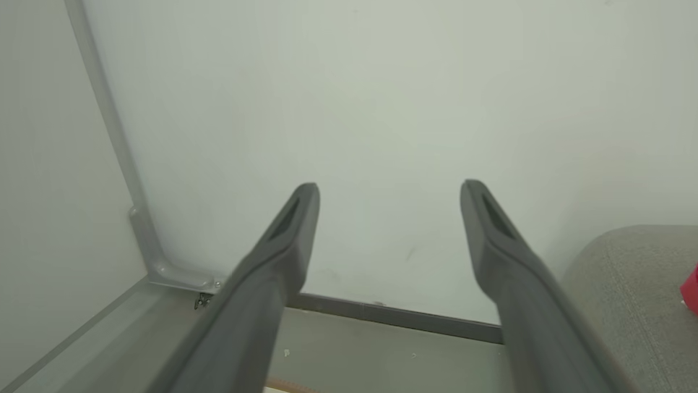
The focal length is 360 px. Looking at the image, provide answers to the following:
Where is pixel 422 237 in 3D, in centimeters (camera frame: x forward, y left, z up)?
(65.4, -13.6, -7.3)

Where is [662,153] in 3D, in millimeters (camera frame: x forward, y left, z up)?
(450, -427, 58)

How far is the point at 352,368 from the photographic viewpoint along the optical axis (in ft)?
2.321

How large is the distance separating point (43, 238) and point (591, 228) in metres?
0.938

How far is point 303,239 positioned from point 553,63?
0.491 metres

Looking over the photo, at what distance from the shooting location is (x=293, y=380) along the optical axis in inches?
27.38

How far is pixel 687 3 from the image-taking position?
36.6cm

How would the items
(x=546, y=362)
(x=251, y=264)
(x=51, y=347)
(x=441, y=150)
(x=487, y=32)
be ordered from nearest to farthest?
(x=546, y=362)
(x=251, y=264)
(x=487, y=32)
(x=441, y=150)
(x=51, y=347)

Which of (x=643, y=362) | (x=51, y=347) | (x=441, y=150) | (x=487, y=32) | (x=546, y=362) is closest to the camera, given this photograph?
(x=546, y=362)

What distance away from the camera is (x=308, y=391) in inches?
19.91

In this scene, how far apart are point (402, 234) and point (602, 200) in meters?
0.327

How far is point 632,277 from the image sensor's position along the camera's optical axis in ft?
1.227

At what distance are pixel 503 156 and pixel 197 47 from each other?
0.549 meters

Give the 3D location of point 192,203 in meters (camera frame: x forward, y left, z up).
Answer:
(0.816, 0.346, -0.014)

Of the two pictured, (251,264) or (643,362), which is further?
(643,362)

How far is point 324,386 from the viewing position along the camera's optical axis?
0.677m

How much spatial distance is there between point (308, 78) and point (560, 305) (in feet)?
1.869

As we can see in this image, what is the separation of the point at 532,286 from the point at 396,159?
53.5 centimetres

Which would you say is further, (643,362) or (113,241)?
(113,241)

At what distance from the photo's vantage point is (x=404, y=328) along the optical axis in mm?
781

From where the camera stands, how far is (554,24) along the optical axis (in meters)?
0.426

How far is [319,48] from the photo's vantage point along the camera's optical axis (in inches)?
21.74
